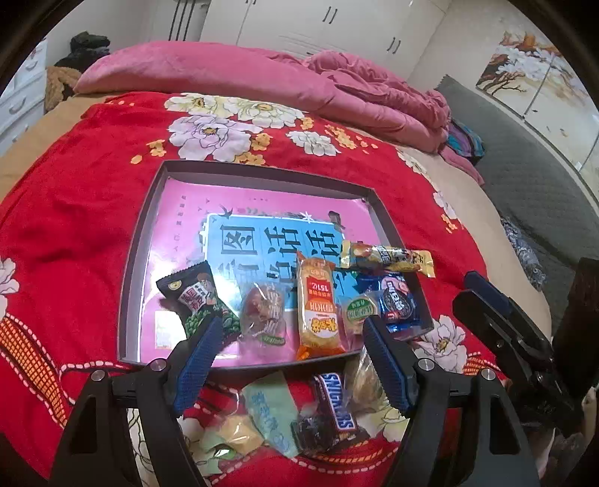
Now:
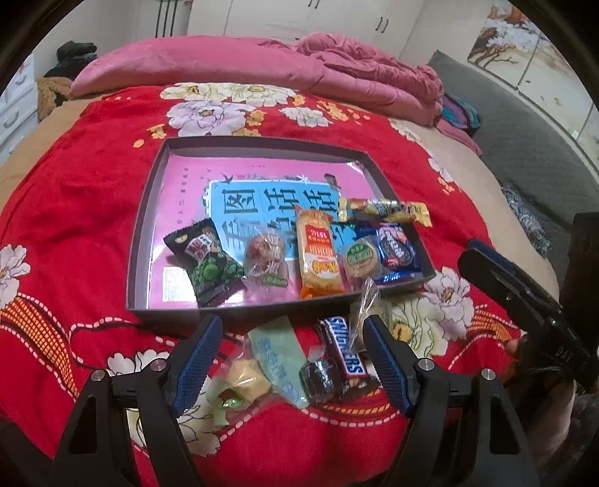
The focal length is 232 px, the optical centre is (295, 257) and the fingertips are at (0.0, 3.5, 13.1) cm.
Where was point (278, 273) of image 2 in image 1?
[276, 333]
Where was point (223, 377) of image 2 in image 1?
[217, 429]
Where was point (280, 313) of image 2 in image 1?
[275, 369]
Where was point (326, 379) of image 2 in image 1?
[317, 435]
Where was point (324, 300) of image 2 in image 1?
[319, 360]
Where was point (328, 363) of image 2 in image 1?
[320, 419]
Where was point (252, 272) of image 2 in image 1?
[249, 331]
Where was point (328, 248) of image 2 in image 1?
[328, 303]
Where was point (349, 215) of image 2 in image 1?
[351, 262]
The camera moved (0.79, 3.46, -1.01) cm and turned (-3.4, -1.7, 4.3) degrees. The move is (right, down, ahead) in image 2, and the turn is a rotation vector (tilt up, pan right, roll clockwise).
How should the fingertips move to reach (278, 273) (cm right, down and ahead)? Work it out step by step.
Match in image 1: (276, 333)
Lens distortion: small
Corrected for the turn = (276, 333) rotated by (3.4, 1.7, -4.3) degrees = (288, 319)
Parallax in y = 319 − 273 = 46 px
Pixels from centre = 319 − 257 = 62 px
Depth = (focal length × move down − pixels from centre × move ahead) / parallax = (232 × 3.46 − 62 × (-1.01)) / 46 = (802.72 − (-62.62)) / 46 = 865.34 / 46 = 18.8 cm
Right of the camera = (x − centre x) × depth / focal length = (278 − 295) × 18.8 / 232 = -1.4 cm
Down from the camera = (y − centre y) × depth / focal length = (273 − 257) × 18.8 / 232 = 1.3 cm
Offset = (right, down, depth) − fingertips = (-1.4, 1.3, 18.8) − (0.0, 3.5, 13.1) = (-1.4, -2.2, 5.7) cm
Between the fingers? no
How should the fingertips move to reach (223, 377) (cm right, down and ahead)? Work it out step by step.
Match in image 1: (217, 429)
Lens distortion: too large to triangulate
Depth ≈ 14.0 cm
Right of the camera ≈ -5.0 cm
Down from the camera ≈ 8.3 cm
Offset = (right, down, depth) − fingertips = (-5.0, 8.3, 14.0) − (0.0, 3.5, 13.1) = (-5.0, 4.8, 0.9) cm
Between the fingers? no
